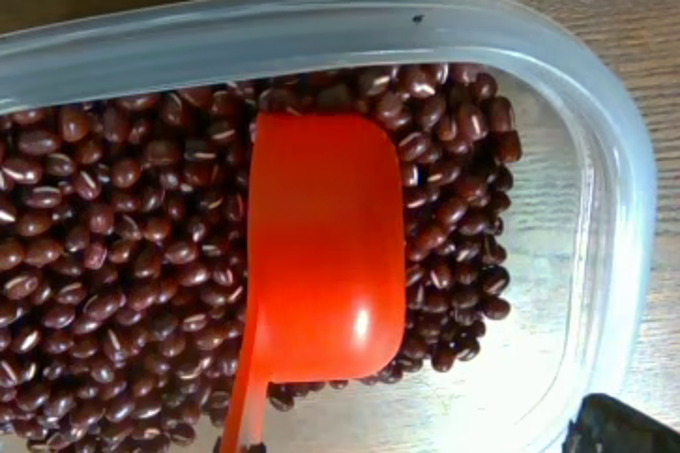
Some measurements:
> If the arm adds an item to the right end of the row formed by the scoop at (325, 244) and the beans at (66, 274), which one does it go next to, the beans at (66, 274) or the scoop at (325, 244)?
The scoop
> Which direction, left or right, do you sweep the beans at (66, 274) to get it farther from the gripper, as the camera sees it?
Left
